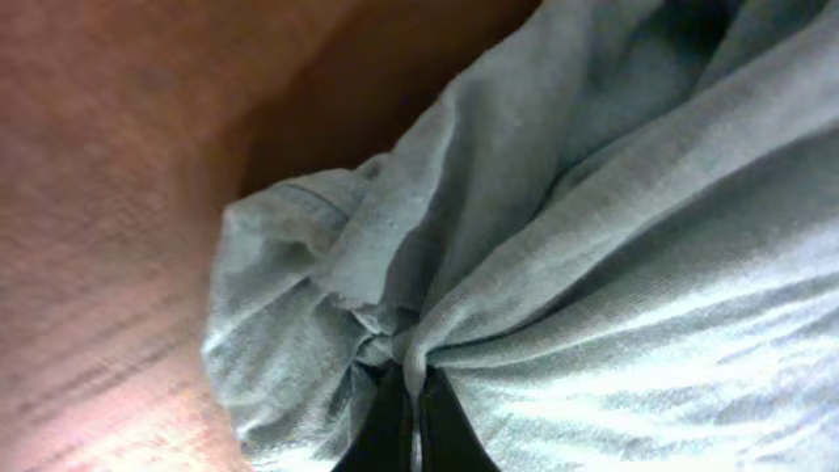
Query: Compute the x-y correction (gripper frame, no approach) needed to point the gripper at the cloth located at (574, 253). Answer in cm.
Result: right by 3.6, then up by 2.5
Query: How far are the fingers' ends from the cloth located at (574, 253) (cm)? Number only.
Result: 4.7
